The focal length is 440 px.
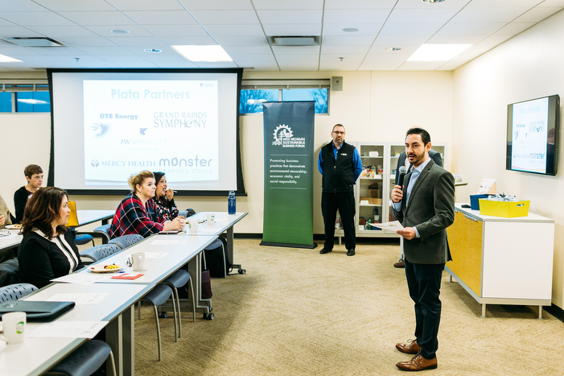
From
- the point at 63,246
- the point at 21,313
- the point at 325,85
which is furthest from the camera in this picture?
the point at 325,85

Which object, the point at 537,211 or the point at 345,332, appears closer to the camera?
the point at 345,332

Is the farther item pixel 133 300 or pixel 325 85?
pixel 325 85

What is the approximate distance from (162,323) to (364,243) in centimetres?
433

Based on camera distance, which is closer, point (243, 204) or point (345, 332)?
point (345, 332)

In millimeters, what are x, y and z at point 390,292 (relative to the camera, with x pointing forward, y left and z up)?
(4791, -1187, -1142)

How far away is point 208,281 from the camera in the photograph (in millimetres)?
4142

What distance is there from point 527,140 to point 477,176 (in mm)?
1719

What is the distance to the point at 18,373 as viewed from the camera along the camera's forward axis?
146cm

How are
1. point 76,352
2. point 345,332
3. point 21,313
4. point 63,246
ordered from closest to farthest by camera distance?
point 21,313
point 76,352
point 63,246
point 345,332

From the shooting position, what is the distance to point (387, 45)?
5.68 metres

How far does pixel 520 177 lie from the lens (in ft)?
15.7

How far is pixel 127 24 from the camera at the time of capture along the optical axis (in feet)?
16.0

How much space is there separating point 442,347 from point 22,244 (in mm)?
3029

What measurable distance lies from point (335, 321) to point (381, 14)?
9.87ft

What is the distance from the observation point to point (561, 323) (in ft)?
12.9

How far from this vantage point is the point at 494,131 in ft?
18.4

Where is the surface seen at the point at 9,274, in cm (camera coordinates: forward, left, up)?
(265, 162, -52)

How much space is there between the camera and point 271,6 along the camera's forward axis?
418cm

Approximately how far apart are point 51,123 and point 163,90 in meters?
2.02

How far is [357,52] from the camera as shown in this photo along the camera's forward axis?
611cm

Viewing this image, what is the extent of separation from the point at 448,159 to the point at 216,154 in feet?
12.9

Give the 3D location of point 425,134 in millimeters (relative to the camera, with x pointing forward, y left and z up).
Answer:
(2889, -943, 355)
